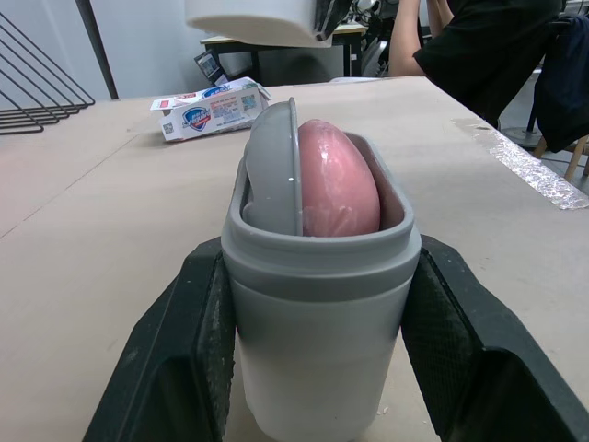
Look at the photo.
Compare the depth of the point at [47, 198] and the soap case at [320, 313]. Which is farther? The more distant is the point at [47, 198].
